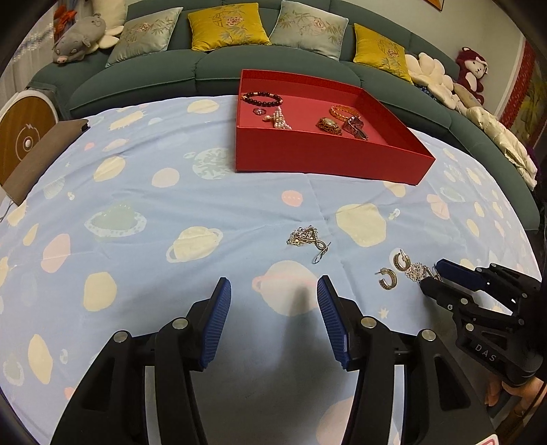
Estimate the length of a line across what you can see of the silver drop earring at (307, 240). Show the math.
True size ≈ 3.0 cm
Edges: (294, 230), (324, 253)
Size in the image = √((324 − 294)² + (253 − 230)²) = 38 px
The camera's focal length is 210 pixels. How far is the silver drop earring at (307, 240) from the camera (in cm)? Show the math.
Distance = focal length × true size / size in the image = 210 × 3.0 / 38 = 16.6 cm
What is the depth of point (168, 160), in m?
0.201
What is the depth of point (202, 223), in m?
0.162
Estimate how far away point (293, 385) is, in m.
0.103
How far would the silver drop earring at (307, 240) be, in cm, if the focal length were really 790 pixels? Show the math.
Distance = focal length × true size / size in the image = 790 × 3.0 / 38 = 62.4 cm
